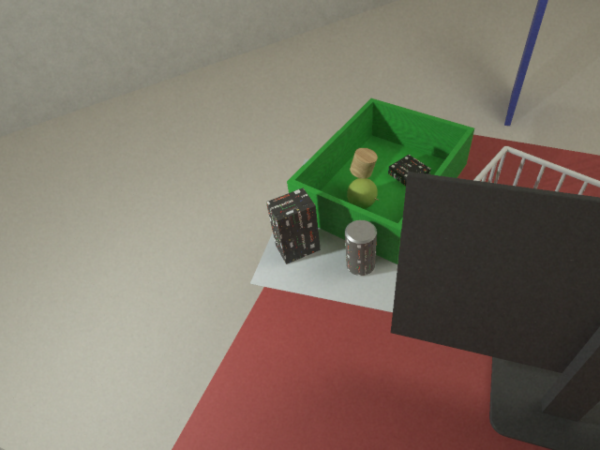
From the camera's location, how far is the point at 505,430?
75.0 centimetres

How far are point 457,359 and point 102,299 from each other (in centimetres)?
151.6

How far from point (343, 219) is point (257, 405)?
0.437 m

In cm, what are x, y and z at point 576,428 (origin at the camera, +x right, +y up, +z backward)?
(46.3, -34.2, -74.1)

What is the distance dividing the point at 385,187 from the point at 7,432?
59.51 inches

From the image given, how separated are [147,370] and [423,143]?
1.241m

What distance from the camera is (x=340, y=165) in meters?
1.236

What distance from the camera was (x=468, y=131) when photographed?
1115 millimetres

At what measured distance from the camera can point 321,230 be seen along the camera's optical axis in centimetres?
110.5

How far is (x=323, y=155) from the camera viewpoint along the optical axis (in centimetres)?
113.2

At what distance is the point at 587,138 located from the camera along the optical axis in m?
2.227

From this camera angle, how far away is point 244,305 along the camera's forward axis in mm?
1773

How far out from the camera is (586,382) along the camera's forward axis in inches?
25.60

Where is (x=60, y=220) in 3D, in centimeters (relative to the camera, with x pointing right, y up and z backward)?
(-118.6, 2.2, -220.9)

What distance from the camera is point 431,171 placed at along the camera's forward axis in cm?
120.2

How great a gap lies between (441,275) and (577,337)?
0.700ft

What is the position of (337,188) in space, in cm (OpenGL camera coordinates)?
(10.0, 9.7, -119.3)
